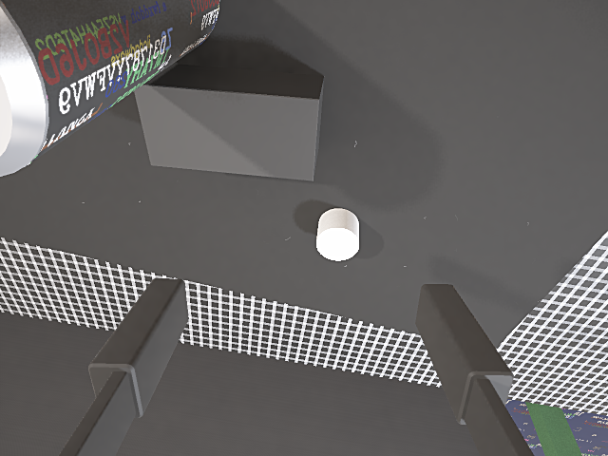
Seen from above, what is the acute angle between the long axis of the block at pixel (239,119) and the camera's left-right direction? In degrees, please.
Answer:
3 deg.
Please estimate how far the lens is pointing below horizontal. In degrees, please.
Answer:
52 deg.
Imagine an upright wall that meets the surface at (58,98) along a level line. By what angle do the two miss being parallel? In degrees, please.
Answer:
0 deg.
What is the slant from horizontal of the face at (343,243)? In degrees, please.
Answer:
0 deg.
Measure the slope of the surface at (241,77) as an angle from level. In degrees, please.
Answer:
90 deg.
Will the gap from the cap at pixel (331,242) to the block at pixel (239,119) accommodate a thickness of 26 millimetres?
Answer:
Yes.
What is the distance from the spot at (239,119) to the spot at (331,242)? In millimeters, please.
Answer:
96 millimetres.
